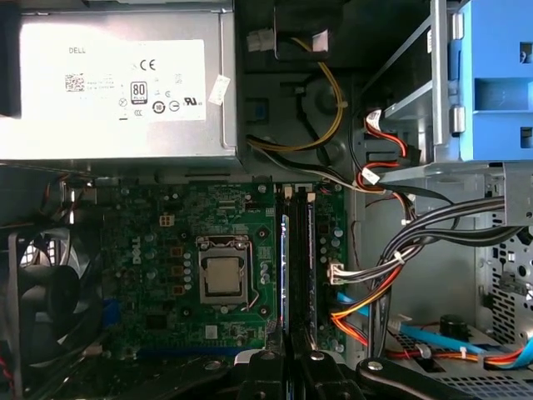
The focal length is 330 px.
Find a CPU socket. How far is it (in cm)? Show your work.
Pixel: (225, 256)
Endpoints: (224, 236), (224, 305)
Size in pixels = 305 - 236 = 69 px
True size ≈ 6.6 cm
Distance = focal length × true size / size in pixels = 330 × 6.6 / 69 = 31.6 cm
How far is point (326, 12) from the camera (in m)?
0.17
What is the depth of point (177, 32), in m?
0.17
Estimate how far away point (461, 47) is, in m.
0.17
